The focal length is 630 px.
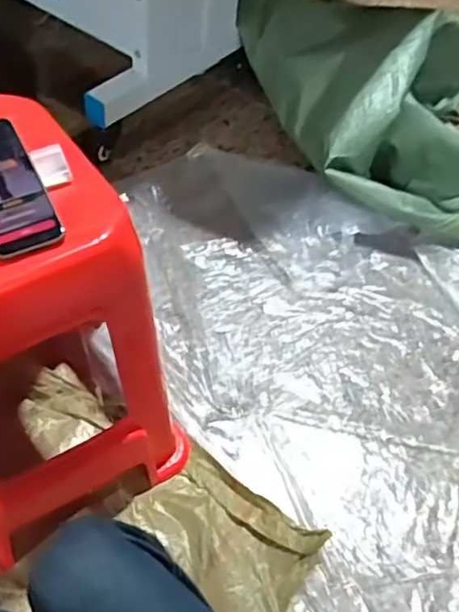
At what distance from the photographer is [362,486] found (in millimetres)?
1050

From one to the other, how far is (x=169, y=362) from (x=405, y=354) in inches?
17.67

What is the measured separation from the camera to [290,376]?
1.169 meters

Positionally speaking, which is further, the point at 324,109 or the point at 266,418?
the point at 324,109

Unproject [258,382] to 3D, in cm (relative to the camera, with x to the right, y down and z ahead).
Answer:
(5.2, 14.3, 115.5)

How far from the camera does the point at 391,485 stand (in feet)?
3.473

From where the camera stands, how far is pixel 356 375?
47.02 inches

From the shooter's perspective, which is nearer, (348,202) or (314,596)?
(314,596)

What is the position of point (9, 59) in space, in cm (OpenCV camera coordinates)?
(-70.9, -78.6, 203.8)

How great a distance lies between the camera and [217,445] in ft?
3.473

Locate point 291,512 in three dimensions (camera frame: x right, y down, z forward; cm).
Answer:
(9.9, 33.4, 100.3)

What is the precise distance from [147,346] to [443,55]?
117.7cm

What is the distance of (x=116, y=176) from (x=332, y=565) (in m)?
0.951

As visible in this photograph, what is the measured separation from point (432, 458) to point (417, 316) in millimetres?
318

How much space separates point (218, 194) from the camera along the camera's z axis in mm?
1478

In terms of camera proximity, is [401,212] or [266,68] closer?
[401,212]

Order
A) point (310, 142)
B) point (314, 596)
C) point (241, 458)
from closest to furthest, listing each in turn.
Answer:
point (314, 596), point (241, 458), point (310, 142)

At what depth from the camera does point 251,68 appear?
167.5 centimetres

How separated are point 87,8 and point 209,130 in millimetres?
406

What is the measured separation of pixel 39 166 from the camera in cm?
67.2

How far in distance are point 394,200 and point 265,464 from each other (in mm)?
599

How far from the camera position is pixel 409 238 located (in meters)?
1.555

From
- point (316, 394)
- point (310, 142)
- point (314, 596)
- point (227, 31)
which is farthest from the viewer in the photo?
point (227, 31)
